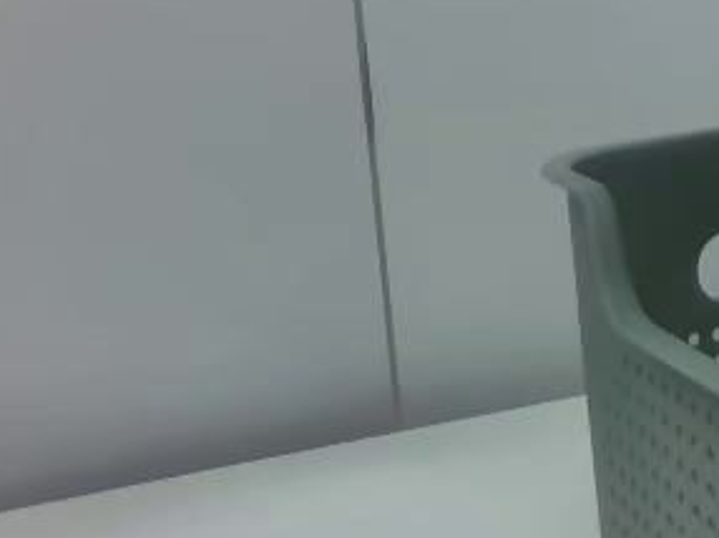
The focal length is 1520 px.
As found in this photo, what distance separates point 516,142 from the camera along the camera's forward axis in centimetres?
87.0

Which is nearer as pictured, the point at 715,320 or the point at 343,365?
the point at 715,320

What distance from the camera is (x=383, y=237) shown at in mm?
863

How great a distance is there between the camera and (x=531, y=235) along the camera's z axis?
34.90 inches

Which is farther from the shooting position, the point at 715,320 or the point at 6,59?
the point at 6,59

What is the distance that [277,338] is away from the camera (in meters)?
0.861

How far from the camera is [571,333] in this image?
2.980 ft

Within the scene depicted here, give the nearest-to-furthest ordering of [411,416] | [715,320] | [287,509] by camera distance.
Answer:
[715,320] < [287,509] < [411,416]

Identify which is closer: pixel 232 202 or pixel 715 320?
pixel 715 320

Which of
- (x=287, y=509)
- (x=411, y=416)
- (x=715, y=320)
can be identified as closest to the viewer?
(x=715, y=320)

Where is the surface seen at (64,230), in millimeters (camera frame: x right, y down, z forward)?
(-155, -21, 815)

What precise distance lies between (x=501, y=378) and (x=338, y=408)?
10.1 cm

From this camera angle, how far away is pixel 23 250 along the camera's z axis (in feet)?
2.663

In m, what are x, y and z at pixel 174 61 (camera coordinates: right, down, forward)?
(-0.097, -0.109, 0.809)

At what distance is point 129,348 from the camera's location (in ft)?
2.755

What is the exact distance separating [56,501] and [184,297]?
5.16 inches

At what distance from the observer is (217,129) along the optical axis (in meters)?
0.824

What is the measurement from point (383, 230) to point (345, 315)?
2.11 inches

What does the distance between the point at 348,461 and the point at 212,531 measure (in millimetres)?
100

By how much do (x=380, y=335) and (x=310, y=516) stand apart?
0.160 metres

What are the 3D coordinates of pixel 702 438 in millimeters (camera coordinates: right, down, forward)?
(93, 46, 407)

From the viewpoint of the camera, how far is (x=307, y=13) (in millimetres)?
821

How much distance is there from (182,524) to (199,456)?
110mm
